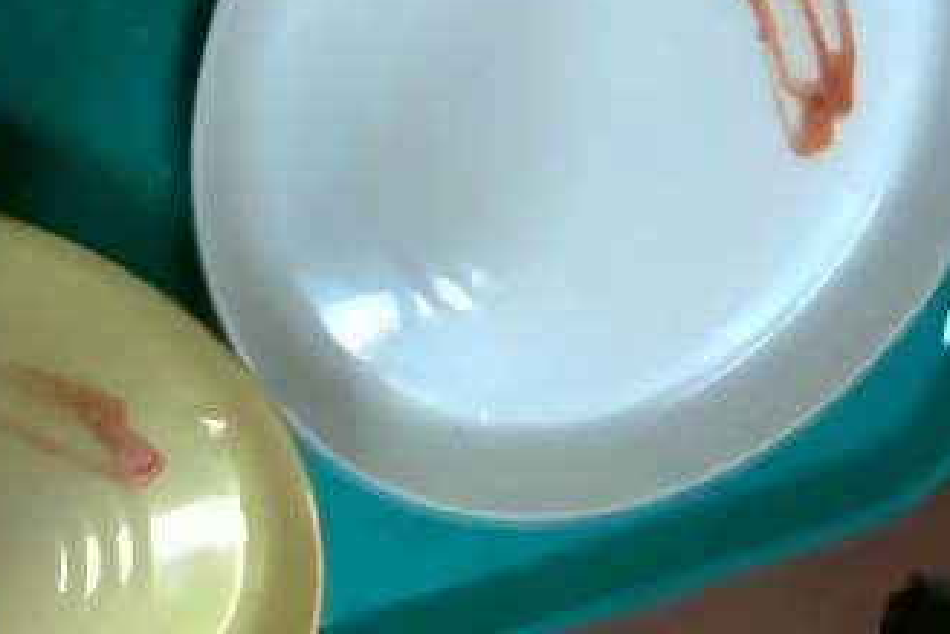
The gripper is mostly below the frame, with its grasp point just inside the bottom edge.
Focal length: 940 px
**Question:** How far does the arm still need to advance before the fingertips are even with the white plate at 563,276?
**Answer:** Estimated 0.132 m.

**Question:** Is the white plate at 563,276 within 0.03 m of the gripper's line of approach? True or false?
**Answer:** false

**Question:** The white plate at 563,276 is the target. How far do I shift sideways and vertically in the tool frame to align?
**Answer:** It's 0.033 m right and 0.027 m down in the gripper's frame.

